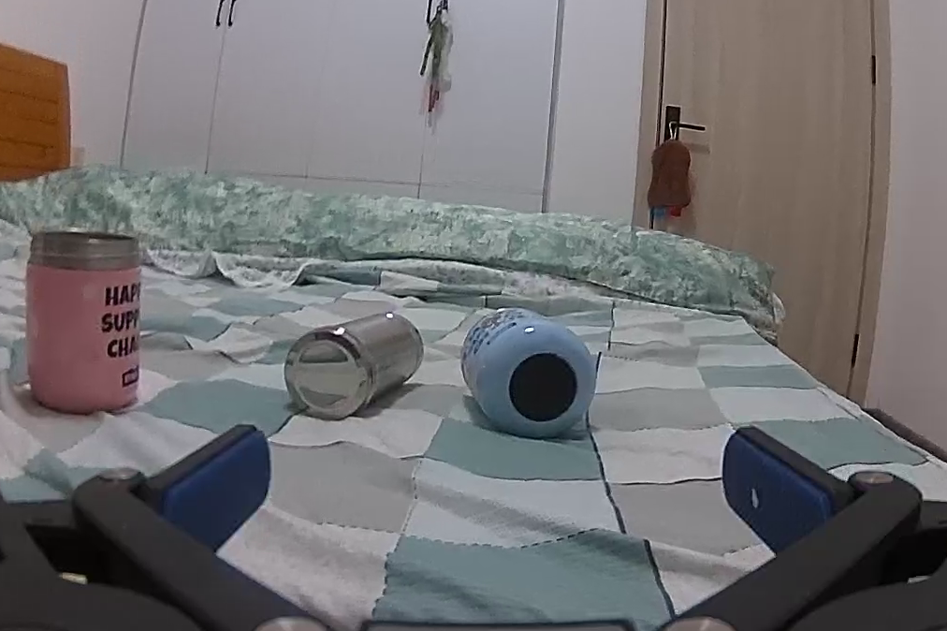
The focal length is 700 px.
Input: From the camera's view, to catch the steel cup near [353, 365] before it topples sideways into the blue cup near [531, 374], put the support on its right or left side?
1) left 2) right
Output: 2) right
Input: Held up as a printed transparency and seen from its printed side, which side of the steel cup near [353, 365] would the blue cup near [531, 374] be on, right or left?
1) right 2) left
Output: 1) right
